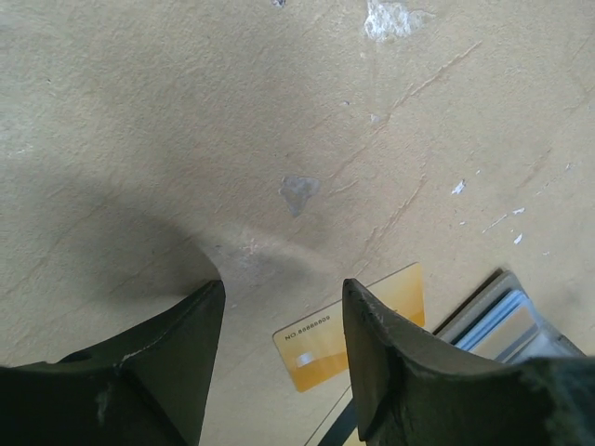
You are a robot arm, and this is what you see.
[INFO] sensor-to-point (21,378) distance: 0.040 m
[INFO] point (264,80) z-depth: 0.120 m
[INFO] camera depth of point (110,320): 0.139 m
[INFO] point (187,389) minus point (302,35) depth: -0.021 m
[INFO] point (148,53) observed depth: 0.104 m
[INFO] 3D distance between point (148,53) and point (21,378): 0.094 m
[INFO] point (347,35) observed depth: 0.123 m
